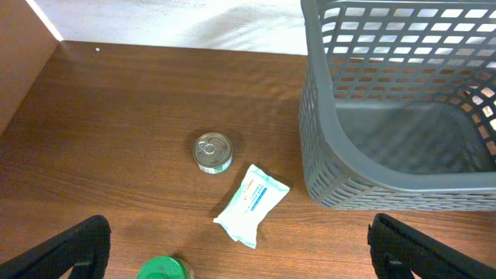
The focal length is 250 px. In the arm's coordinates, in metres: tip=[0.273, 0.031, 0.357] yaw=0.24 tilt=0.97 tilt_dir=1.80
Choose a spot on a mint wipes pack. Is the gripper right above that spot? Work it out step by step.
Mint wipes pack: pixel (260, 193)
Spot straight below the gripper: (244, 268)
Error right in the picture ≈ 0.027 m
Error up in the picture ≈ 0.120 m
Picture right, in the arm's axes = (cos(yaw), sin(yaw)) = (cos(0.24), sin(0.24)) = (0.971, 0.238)
Picture up, in the arm's axes = (-sin(yaw), cos(yaw)) = (-0.238, 0.971)
Move = error right × picture right + error up × picture up = 0.027 × (0.971, 0.238) + 0.120 × (-0.238, 0.971) = (-0.002, 0.123) m
New position = tip + move = (0.273, 0.031) + (-0.002, 0.123) = (0.271, 0.154) m
Distance to move = √((-0.002)² + 0.123²) = 0.123 m
Lined up (within 0.02 m)? 0.123 ≥ 0.02, so no
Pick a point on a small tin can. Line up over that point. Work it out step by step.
Small tin can: pixel (212, 149)
Spot straight below the gripper: (244, 268)
Error right in the picture ≈ -0.064 m
Error up in the picture ≈ 0.202 m
Picture right, in the arm's axes = (cos(yaw), sin(yaw)) = (cos(0.24), sin(0.24)) = (0.971, 0.238)
Picture up, in the arm's axes = (-sin(yaw), cos(yaw)) = (-0.238, 0.971)
Move = error right × picture right + error up × picture up = -0.064 × (0.971, 0.238) + 0.202 × (-0.238, 0.971) = (-0.110, 0.181) m
New position = tip + move = (0.273, 0.031) + (-0.110, 0.181) = (0.163, 0.212) m
Distance to move = √((-0.110)² + 0.181²) = 0.212 m
Lined up to begin with (within 0.02 m)? 0.212 ≥ 0.02, so no
